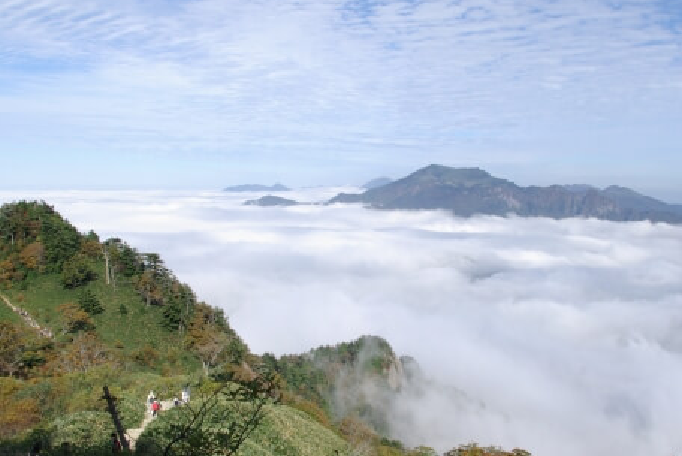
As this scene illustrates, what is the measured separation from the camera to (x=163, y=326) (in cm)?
5449

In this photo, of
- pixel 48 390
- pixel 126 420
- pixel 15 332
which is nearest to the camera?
pixel 126 420

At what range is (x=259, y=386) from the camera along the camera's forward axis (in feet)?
17.5

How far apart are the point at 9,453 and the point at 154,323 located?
42.1 meters

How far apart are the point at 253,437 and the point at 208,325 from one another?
38.7 metres

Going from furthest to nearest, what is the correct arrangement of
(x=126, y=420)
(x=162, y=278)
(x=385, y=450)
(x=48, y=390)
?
(x=162, y=278), (x=385, y=450), (x=48, y=390), (x=126, y=420)

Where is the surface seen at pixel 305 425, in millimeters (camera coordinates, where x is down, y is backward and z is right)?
(9738, -25918, -1709)

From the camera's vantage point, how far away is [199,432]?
15.9 feet

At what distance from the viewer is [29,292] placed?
54.5m

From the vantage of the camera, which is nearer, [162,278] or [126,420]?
[126,420]

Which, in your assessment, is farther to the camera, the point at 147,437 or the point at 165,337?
the point at 165,337

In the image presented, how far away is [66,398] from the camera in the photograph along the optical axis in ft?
82.0

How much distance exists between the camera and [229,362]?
45.3 m

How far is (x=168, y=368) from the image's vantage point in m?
45.4

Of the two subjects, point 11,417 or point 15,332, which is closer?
point 11,417

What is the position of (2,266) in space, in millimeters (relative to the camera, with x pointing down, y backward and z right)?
(4103, -56136, -35063)

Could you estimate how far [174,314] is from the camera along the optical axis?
54.7 metres

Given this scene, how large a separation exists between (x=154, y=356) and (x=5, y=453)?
110 ft

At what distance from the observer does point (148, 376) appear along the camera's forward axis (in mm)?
30053

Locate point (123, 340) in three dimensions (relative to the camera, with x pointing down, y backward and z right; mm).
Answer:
(10506, -49861, -20219)

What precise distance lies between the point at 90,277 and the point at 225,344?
18692mm

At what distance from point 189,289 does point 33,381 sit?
110 feet

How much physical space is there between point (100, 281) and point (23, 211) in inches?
555
